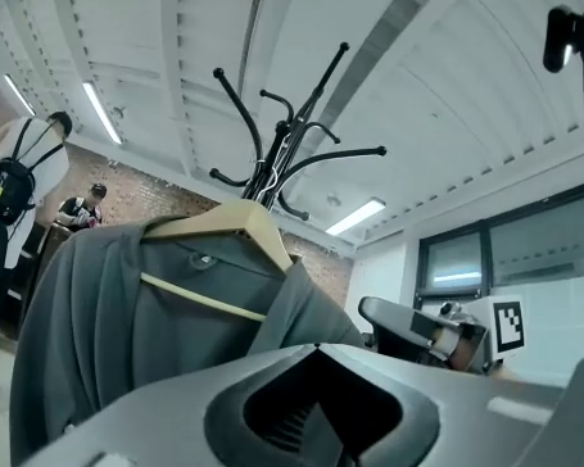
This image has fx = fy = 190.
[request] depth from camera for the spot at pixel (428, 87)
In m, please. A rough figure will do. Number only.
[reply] 1.11
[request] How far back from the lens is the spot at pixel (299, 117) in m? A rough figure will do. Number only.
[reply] 0.40
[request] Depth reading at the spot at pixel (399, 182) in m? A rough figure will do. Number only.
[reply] 2.14
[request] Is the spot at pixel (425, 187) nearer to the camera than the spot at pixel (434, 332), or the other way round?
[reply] spot at pixel (434, 332)
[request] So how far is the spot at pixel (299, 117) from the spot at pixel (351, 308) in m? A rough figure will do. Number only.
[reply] 3.25
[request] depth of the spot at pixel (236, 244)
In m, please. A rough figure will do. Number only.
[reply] 0.26
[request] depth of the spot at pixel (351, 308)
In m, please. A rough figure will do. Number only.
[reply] 3.08
